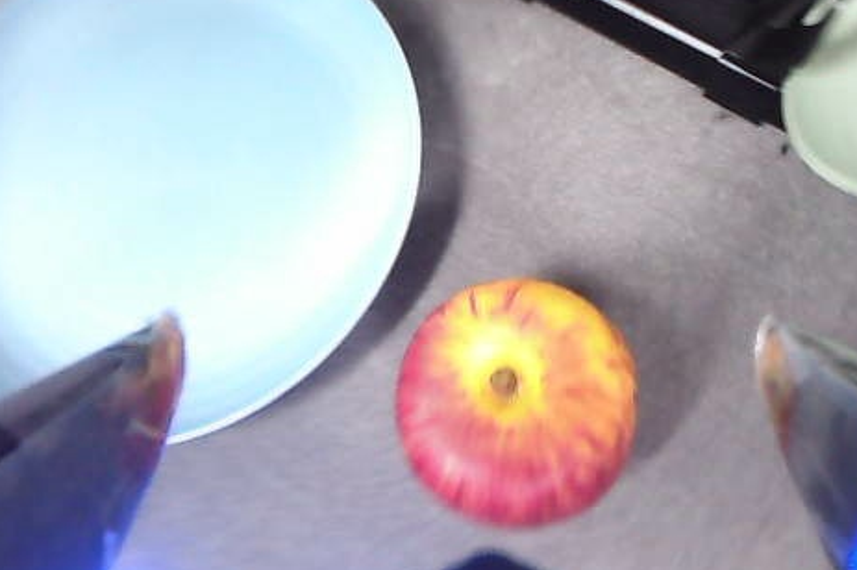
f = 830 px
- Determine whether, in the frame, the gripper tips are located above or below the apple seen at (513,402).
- Above.
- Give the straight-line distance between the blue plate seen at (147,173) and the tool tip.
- 22.8 centimeters.
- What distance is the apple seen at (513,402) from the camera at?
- 22.4 centimeters.
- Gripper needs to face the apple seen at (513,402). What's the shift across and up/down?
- Right 1.0 centimeters / down 6.4 centimeters.
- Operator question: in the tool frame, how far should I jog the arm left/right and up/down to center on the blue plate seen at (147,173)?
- Left 12.6 centimeters / down 4.2 centimeters.
